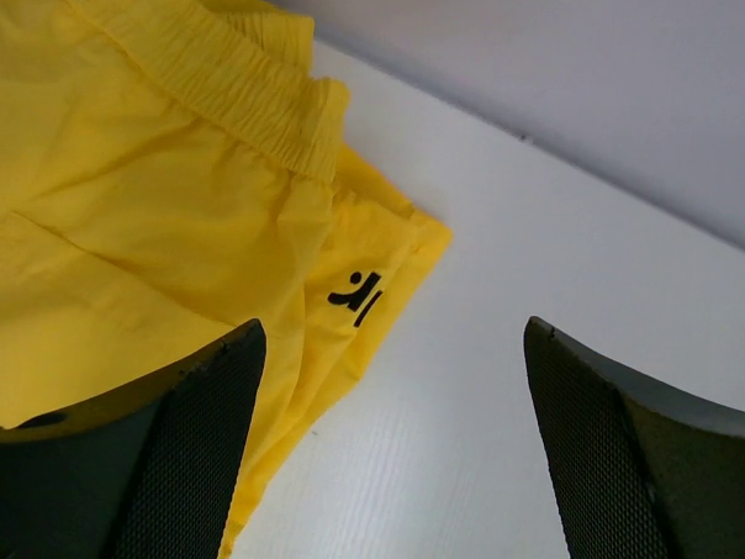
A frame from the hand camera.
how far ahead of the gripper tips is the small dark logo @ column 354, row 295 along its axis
7.8 centimetres
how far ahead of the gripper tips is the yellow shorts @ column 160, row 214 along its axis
8.1 centimetres
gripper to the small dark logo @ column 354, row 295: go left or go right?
Left
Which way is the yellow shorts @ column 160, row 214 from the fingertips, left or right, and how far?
10.9 centimetres left
